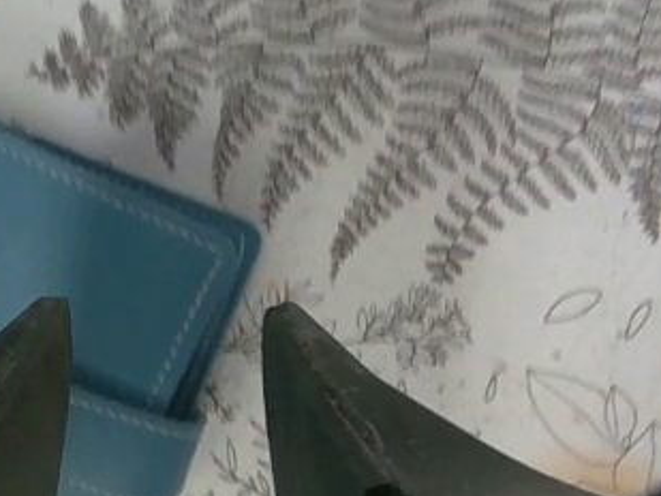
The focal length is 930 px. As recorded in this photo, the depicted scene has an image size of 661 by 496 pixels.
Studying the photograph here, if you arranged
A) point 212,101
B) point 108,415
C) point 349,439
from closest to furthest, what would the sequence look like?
point 349,439, point 108,415, point 212,101

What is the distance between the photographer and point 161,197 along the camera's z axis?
7.74 inches

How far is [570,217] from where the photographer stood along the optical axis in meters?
0.208

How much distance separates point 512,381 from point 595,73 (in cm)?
6.8

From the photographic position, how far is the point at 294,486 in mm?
114

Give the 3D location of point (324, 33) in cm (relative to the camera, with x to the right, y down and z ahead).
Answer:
(-0.2, -4.8, 20.6)

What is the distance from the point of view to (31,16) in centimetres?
20.5

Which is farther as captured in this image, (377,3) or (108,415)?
(377,3)

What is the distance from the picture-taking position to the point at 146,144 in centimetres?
20.6

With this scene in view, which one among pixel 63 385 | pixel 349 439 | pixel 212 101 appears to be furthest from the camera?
pixel 212 101

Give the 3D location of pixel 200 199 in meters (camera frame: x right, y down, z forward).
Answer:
(-0.030, -0.011, 0.205)

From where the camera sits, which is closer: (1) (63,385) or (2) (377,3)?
(1) (63,385)

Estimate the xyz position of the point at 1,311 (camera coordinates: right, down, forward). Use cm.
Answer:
(-7.0, 1.4, 18.9)

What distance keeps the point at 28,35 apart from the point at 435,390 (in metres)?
0.121

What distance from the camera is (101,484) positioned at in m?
0.188

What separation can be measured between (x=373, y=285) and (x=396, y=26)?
57 millimetres

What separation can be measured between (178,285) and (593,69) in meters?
0.099

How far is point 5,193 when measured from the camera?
0.188 m

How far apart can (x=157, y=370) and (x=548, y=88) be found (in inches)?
4.04

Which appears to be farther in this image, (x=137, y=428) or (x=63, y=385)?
(x=137, y=428)

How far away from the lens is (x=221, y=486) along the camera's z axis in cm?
20.7

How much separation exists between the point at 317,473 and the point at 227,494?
0.385 feet

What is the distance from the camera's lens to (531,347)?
0.208 meters
